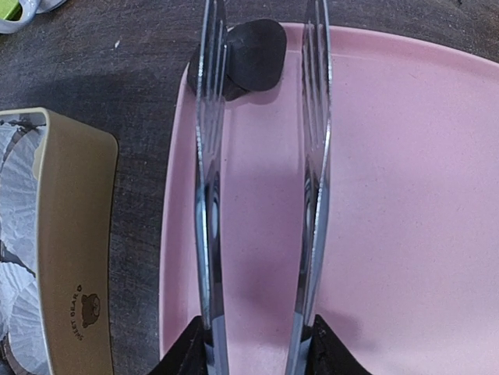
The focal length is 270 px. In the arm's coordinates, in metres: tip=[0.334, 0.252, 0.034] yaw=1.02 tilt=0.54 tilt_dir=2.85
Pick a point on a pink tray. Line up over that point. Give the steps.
Pink tray: pixel (409, 293)
Where the gripper would land: (263, 310)
Error right in the picture ≈ 0.069 m
Error up in the picture ≈ 0.004 m
Picture right, in the arm's axes = (cos(yaw), sin(yaw)) = (cos(1.02), sin(1.02)) = (0.523, 0.852)
Picture up, in the arm's axes = (-sin(yaw), cos(yaw)) = (-0.852, 0.523)
Move = error right × picture right + error up × picture up = 0.069 × (0.523, 0.852) + 0.004 × (-0.852, 0.523) = (0.033, 0.061) m
New position = tip + move = (0.334, 0.252) + (0.033, 0.061) = (0.367, 0.313) m
Distance to move = √(0.033² + 0.061²) = 0.069 m
Lined up before moving (within 0.02 m)? 0.069 ≥ 0.02, so no
